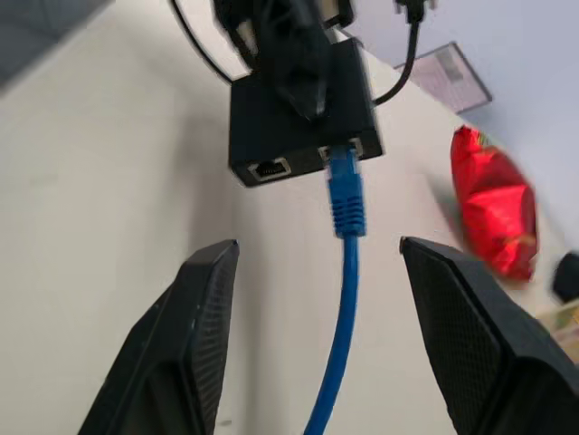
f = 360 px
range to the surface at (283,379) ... 18.9 centimetres.
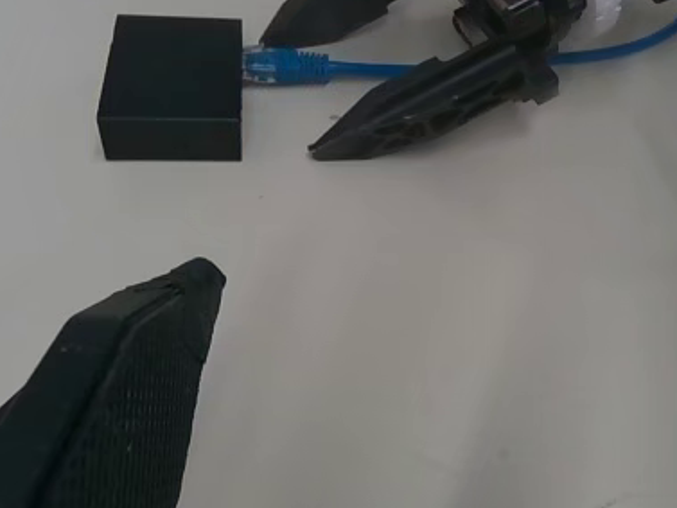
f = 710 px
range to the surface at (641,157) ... 25.0 centimetres.
